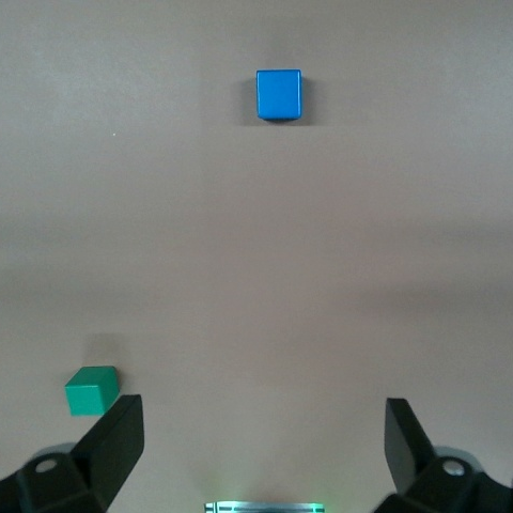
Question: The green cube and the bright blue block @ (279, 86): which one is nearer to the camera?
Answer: The nearer one is the bright blue block.

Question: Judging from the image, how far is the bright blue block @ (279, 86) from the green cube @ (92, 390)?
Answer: Around 46.6 cm, point to point.

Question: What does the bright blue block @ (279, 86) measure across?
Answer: Just about 4.9 cm.

